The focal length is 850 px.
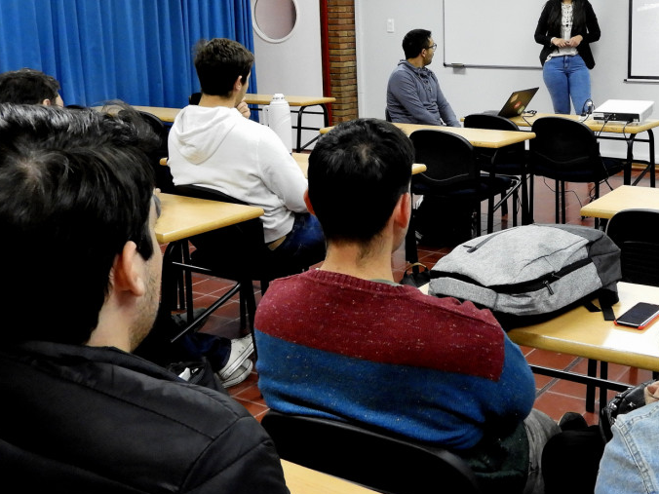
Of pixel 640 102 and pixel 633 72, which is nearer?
pixel 640 102

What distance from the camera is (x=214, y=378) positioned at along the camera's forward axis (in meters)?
1.73

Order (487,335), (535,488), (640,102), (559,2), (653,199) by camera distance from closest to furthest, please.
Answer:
(487,335), (535,488), (653,199), (640,102), (559,2)

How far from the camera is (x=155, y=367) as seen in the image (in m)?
0.87

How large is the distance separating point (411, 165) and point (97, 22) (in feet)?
19.4

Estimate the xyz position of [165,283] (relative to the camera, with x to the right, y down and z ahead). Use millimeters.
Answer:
(-721, 157, 3821)

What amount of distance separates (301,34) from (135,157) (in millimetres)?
8438

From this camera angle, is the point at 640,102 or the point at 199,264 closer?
the point at 199,264

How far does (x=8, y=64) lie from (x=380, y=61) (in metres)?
4.09

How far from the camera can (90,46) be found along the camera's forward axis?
7.01 meters

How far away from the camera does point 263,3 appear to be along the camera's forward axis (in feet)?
30.4

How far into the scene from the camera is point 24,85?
11.6 ft

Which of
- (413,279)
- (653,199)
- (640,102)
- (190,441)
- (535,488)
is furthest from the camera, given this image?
(640,102)

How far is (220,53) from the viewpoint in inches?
134

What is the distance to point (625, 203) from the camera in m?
3.11

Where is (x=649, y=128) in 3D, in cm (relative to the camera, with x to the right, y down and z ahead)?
(204, -76, 522)

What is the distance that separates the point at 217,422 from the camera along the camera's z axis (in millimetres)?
820

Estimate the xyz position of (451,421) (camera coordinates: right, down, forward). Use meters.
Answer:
(0.21, 0.30, 1.45)

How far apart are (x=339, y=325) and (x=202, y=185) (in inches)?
84.9

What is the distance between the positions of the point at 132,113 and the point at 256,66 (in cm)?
625

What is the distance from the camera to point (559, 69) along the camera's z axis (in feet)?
24.7

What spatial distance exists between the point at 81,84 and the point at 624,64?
4817mm

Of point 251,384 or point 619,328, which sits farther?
point 251,384
